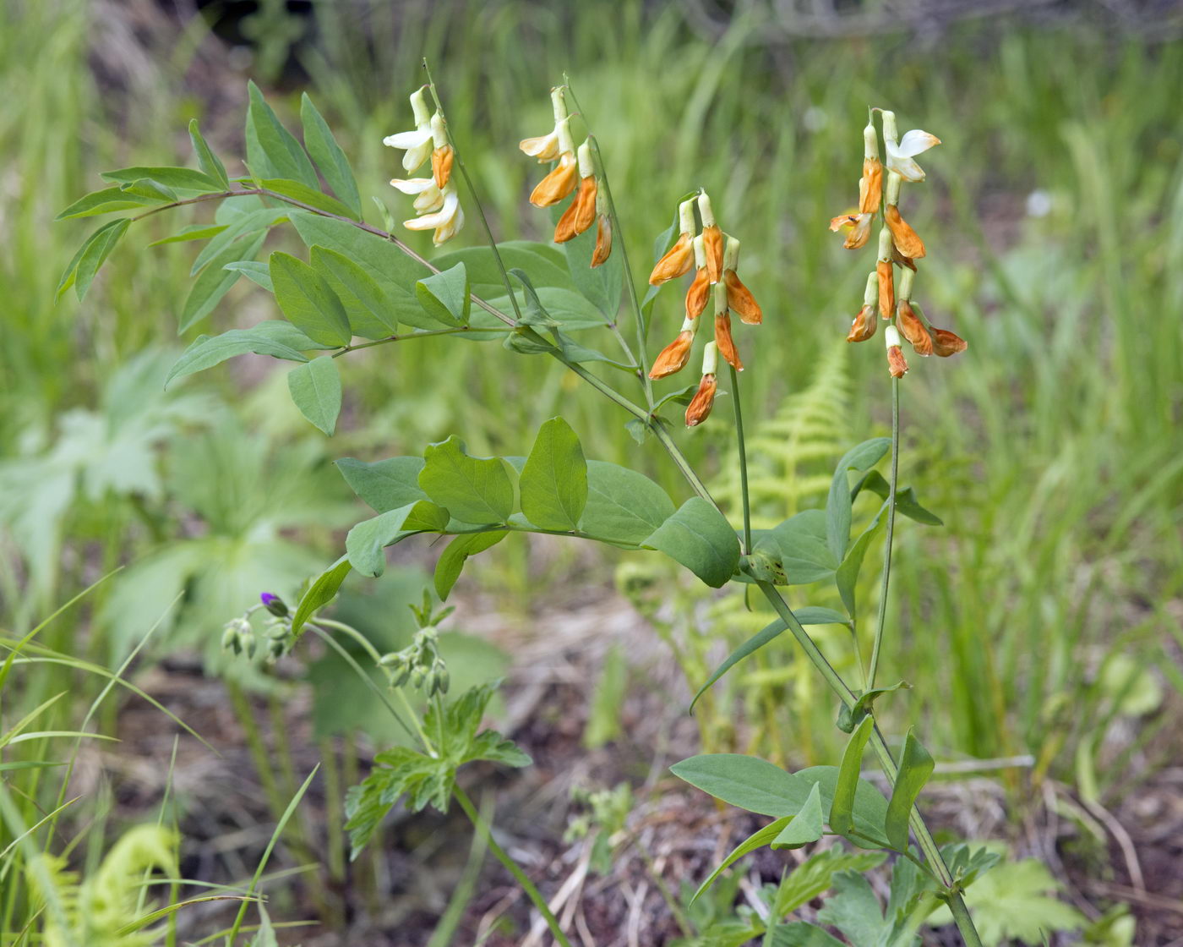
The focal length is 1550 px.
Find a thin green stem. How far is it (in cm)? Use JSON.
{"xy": [623, 251], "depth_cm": 46.6}
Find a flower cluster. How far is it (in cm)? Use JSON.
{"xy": [891, 249], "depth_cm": 44.8}
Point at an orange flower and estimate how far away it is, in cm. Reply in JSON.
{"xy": [580, 203], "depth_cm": 45.6}
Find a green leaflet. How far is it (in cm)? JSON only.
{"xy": [329, 156], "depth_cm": 48.7}
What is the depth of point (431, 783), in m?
0.52
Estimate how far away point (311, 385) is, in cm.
44.3
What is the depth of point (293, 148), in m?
0.49
